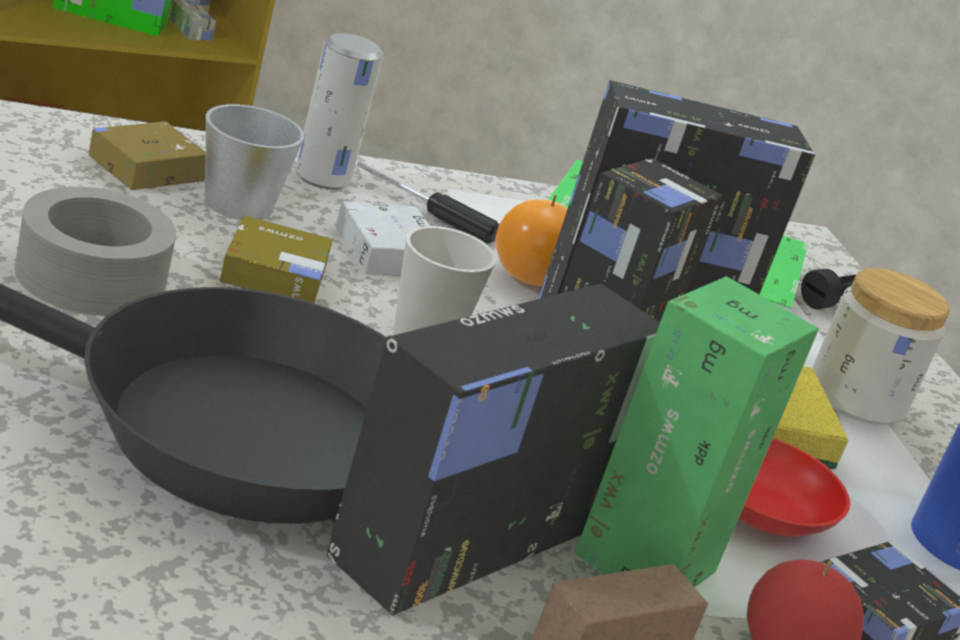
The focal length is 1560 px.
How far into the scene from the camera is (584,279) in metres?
1.123

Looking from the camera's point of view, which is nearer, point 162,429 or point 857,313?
point 162,429

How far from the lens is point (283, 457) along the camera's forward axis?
1.032m

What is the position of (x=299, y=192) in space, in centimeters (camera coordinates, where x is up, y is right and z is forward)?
(11.5, -16.2, 140.6)

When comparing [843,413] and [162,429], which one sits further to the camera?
[843,413]

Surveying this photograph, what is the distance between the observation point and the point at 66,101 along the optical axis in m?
2.954

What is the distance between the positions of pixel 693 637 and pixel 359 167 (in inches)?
26.95

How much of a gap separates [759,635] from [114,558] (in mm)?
394

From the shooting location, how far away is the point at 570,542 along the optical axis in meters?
1.043

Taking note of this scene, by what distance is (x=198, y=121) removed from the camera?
119.60 inches

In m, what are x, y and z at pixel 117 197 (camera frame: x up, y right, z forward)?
(0.094, -0.277, 1.195)

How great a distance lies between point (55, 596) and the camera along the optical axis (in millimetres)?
865

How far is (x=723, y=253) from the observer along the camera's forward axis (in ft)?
4.001

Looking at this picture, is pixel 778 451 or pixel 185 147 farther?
pixel 185 147

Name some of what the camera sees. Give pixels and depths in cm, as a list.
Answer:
- pan [226, 393]: 108.1 cm
- can [338, 110]: 138.7 cm

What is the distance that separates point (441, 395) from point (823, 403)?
48.9cm

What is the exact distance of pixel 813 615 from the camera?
947 mm

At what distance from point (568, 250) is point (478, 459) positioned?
0.354 metres
